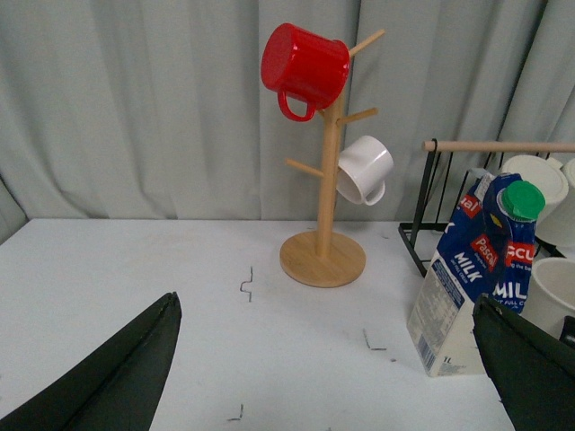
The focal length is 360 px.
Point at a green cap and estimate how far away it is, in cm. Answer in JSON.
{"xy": [524, 201], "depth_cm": 27.2}
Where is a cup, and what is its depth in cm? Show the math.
Location: (366, 162)
Edge pixels: (353, 202), (373, 137)
Size in the image = sqrt((373 - 353)**2 + (202 - 137)**2) = 68 px
Real size ~ 8.8 cm
Depth = focal length * real size / size in the image = 360 * 8.8 / 68 = 46.6 cm
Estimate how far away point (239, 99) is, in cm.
48.4
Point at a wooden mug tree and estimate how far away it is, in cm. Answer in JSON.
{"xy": [320, 258], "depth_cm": 51.3}
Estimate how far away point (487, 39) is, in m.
0.447
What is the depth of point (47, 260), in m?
0.522
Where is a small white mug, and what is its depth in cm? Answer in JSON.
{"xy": [550, 303], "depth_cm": 34.8}
